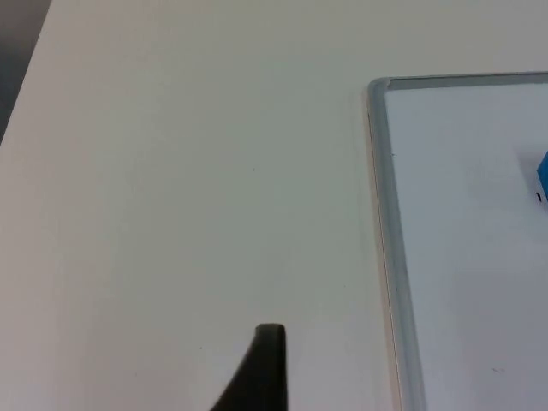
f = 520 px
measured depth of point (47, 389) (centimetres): 39.8
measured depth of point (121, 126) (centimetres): 53.8
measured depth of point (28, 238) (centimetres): 47.0
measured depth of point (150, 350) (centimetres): 41.0
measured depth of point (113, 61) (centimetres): 59.0
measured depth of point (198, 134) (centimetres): 52.8
